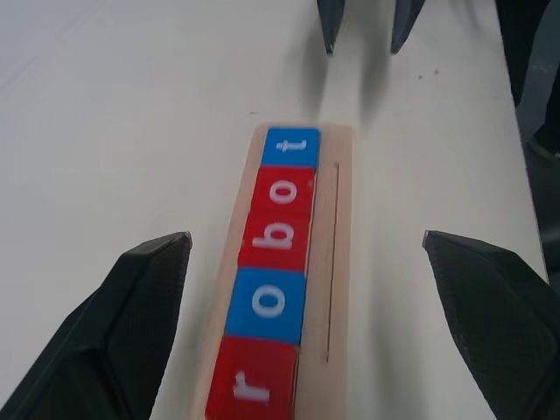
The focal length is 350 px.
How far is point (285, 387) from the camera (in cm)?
11.2
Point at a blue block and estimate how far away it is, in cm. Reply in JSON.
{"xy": [267, 304], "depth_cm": 12.6}
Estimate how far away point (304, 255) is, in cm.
13.9
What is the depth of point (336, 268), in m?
0.153
